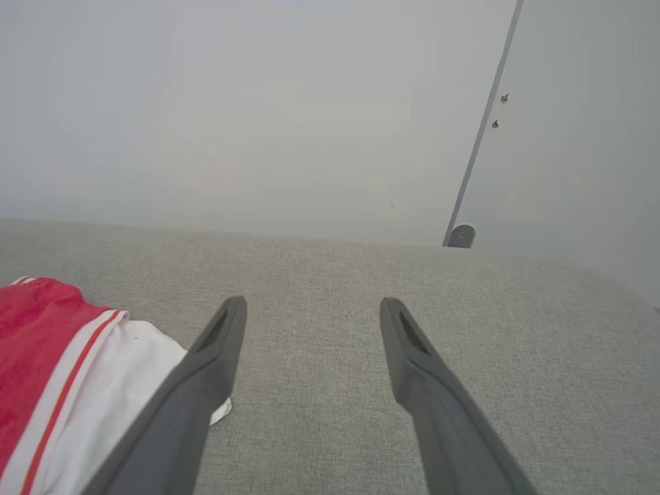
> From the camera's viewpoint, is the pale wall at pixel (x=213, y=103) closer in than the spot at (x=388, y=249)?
no
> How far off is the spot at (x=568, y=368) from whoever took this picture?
The camera is separated from the spot at (x=568, y=368) by 0.257 metres.
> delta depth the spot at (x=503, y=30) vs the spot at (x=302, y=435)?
How much farther the spot at (x=503, y=30) is than the spot at (x=302, y=435) from the camera: 0.222 metres.
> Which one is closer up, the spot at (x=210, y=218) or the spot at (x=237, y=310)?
Of the spot at (x=210, y=218) and the spot at (x=237, y=310), the shallower in depth is the spot at (x=237, y=310).
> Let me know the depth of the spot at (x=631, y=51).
The depth of the spot at (x=631, y=51) is 0.467 metres.
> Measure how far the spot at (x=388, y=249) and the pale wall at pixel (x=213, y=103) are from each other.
The 3D distance between the spot at (x=388, y=249) and the pale wall at pixel (x=213, y=103) comes to 0.318 metres.
